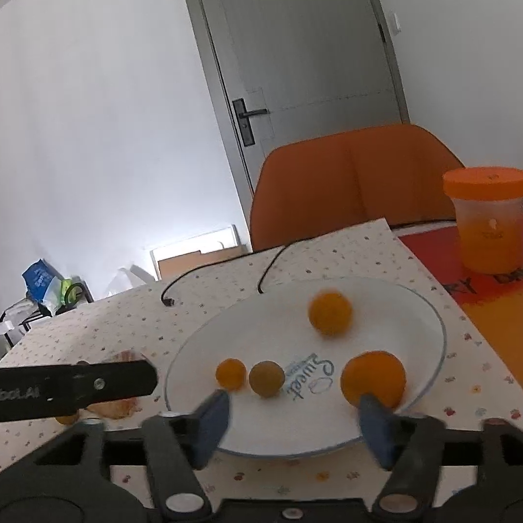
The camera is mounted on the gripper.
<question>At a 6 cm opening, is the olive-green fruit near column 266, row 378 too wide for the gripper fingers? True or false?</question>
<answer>False</answer>
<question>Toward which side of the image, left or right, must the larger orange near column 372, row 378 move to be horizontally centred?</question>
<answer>Left</answer>
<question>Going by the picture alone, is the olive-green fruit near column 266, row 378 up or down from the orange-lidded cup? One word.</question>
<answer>Down</answer>
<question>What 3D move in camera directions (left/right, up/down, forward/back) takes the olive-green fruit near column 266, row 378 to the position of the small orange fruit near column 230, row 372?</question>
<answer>2.9 cm left, 0.1 cm up and 1.8 cm forward</answer>
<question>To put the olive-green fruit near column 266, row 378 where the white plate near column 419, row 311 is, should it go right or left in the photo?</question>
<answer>Right</answer>
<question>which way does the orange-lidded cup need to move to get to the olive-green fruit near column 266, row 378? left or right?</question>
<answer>Left</answer>
